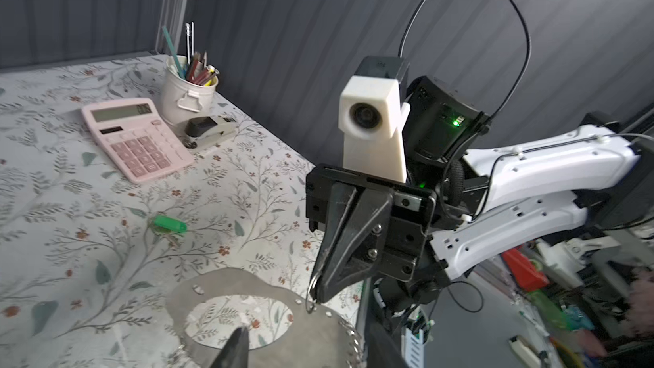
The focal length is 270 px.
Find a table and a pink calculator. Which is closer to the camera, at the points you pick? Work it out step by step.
Table: pixel (29, 197), depth: about 33.9 cm
Pink calculator: pixel (138, 138), depth: about 45.9 cm
Compare the depths: 33.9 < 45.9
Closer to the camera: table
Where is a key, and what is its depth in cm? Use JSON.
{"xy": [169, 223], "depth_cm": 40.2}
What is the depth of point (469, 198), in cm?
30.2
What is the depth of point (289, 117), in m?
0.746
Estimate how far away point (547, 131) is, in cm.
58.1
